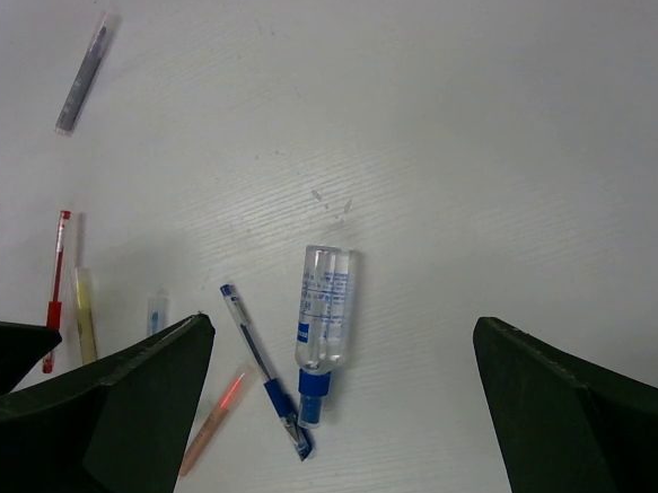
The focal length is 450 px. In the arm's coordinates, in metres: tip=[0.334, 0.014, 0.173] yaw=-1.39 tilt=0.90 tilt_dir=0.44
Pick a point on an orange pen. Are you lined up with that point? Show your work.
Orange pen: at (239, 383)
Spot straight below the gripper: (420, 294)
Offset right in the picture ≈ -0.145 m
Offset up in the picture ≈ -0.073 m
Picture right, in the arm's axes = (cos(yaw), sin(yaw)) = (cos(-1.39), sin(-1.39)) = (0.180, -0.984)
Picture up, in the arm's axes = (-sin(yaw), cos(yaw)) = (0.984, 0.180)
Move = offset right × picture right + offset up × picture up = -0.145 × (0.180, -0.984) + (-0.073) × (0.984, 0.180) = (-0.098, 0.130) m
Target = tip + move = (0.334, 0.014) + (-0.098, 0.130) = (0.236, 0.144) m
Length of the move = √((-0.098)² + 0.130²) = 0.163 m
Lined up (within 0.02 m)? 0.163 ≥ 0.02, so no
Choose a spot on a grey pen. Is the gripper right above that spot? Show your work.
Grey pen: at (104, 31)
Spot straight below the gripper: (420, 294)
Offset right in the picture ≈ -0.280 m
Offset up in the picture ≈ 0.235 m
Picture right, in the arm's axes = (cos(yaw), sin(yaw)) = (cos(-1.39), sin(-1.39)) = (0.180, -0.984)
Picture up, in the arm's axes = (-sin(yaw), cos(yaw)) = (0.984, 0.180)
Move = offset right × picture right + offset up × picture up = -0.280 × (0.180, -0.984) + 0.235 × (0.984, 0.180) = (0.181, 0.318) m
Target = tip + move = (0.334, 0.014) + (0.181, 0.318) = (0.515, 0.332) m
Length of the move = √(0.181² + 0.318²) = 0.366 m
Lined up (within 0.02 m)? 0.366 ≥ 0.02, so no
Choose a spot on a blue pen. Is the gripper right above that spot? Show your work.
Blue pen: at (282, 403)
Spot straight below the gripper: (420, 294)
Offset right in the picture ≈ -0.105 m
Offset up in the picture ≈ -0.085 m
Picture right, in the arm's axes = (cos(yaw), sin(yaw)) = (cos(-1.39), sin(-1.39)) = (0.180, -0.984)
Picture up, in the arm's axes = (-sin(yaw), cos(yaw)) = (0.984, 0.180)
Move = offset right × picture right + offset up × picture up = -0.105 × (0.180, -0.984) + (-0.085) × (0.984, 0.180) = (-0.103, 0.088) m
Target = tip + move = (0.334, 0.014) + (-0.103, 0.088) = (0.231, 0.102) m
Length of the move = √((-0.103)² + 0.088²) = 0.135 m
Lined up (within 0.02 m)? 0.135 ≥ 0.02, so no
